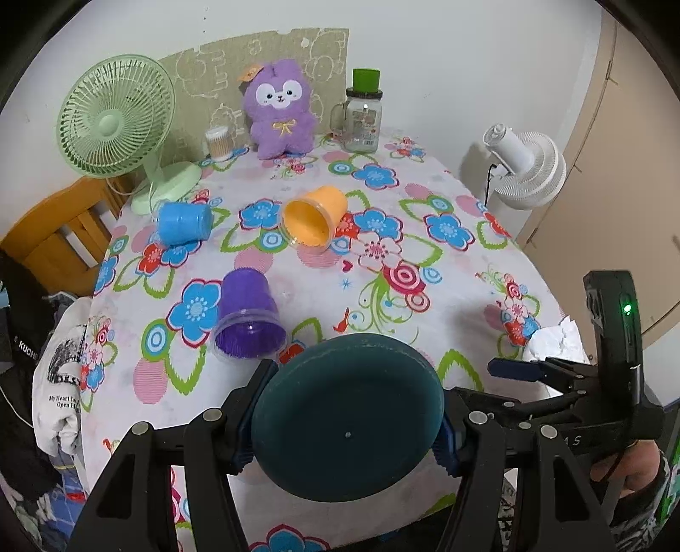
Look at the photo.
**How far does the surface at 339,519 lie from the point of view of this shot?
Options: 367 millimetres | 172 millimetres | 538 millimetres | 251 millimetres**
172 millimetres

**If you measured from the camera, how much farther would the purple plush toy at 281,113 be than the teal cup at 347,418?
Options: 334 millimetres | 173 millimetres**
334 millimetres

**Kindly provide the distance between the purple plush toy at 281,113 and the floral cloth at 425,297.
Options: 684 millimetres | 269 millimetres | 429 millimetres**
429 millimetres

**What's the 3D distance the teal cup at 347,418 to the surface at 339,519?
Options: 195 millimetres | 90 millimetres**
195 millimetres

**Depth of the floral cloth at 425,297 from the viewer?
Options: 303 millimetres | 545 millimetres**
303 millimetres

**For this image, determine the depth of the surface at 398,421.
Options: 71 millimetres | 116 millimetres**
71 millimetres

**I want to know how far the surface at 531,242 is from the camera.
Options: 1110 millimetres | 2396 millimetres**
1110 millimetres

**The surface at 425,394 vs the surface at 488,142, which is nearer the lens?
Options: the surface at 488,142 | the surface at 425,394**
the surface at 425,394

